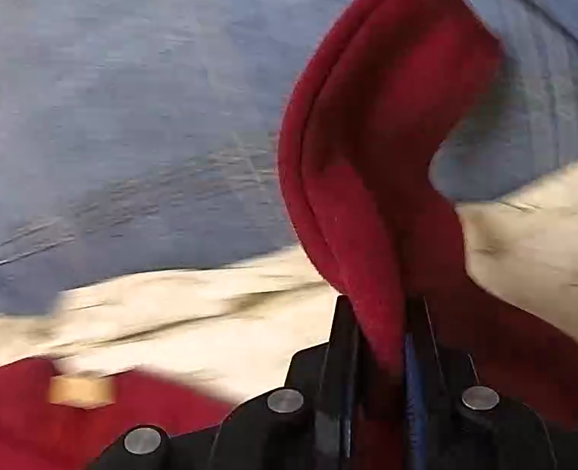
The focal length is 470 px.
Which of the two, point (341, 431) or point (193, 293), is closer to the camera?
point (341, 431)

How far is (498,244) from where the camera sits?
0.216 metres

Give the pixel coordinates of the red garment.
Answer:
(373, 155)

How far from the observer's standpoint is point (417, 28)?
0.134m

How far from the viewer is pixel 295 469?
0.070m

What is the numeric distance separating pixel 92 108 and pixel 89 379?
0.168 meters

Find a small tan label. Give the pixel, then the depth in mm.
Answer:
(82,390), 267 mm

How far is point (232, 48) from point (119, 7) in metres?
0.076

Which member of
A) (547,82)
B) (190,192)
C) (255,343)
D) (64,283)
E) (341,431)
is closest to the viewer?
(341,431)

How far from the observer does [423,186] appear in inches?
5.91

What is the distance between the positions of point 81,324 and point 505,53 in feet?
1.084

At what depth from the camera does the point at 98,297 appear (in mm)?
321

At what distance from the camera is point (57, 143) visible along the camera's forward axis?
283 mm

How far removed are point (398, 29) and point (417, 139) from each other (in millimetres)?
38

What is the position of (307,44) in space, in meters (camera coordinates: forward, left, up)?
(0.217, -0.007, 0.094)

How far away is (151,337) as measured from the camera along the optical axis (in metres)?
0.281

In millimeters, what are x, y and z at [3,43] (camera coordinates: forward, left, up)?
(256, 204, 120)

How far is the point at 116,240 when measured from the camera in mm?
313

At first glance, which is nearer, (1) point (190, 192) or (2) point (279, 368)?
(2) point (279, 368)
